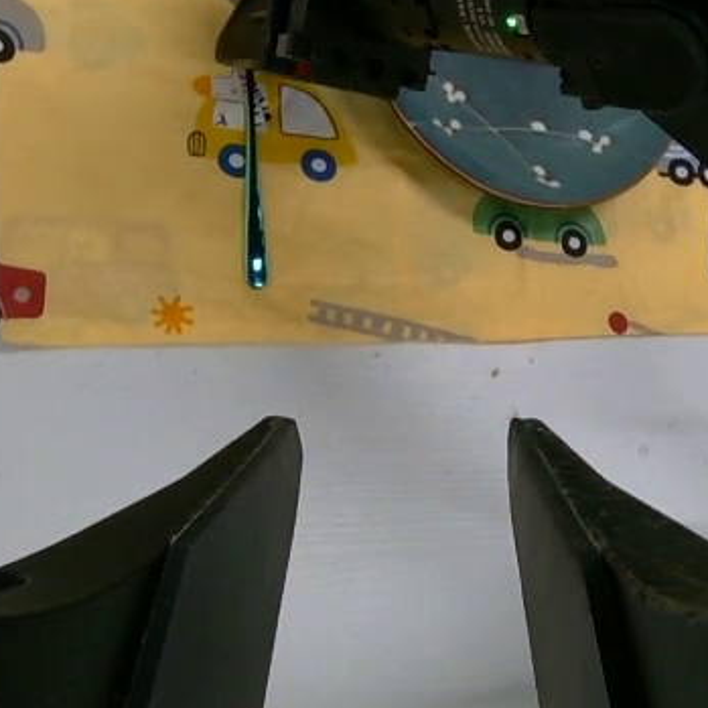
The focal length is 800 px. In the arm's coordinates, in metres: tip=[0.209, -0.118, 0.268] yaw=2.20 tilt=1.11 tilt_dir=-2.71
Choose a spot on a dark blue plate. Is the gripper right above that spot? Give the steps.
Dark blue plate: at (493, 116)
Going straight down, the gripper lands at: (225, 469)
Gap right in the picture ≈ 0.141 m
Gap up in the picture ≈ 0.203 m
Picture right, in the arm's axes = (cos(yaw), sin(yaw)) = (cos(2.20), sin(2.20)) = (-0.589, 0.808)
Picture up, in the arm's axes = (-sin(yaw), cos(yaw)) = (-0.808, -0.589)
Move = gap right * picture right + gap up * picture up = 0.141 * (-0.589, 0.808) + 0.203 * (-0.808, -0.589) = (-0.247, -0.006) m
New position = tip + move = (0.209, -0.118) + (-0.247, -0.006) = (-0.038, -0.124) m
Length of the move = sqrt((-0.247)^2 + (-0.006)^2) = 0.247 m
Lined up (within 0.02 m)? 0.247 >= 0.02, so no
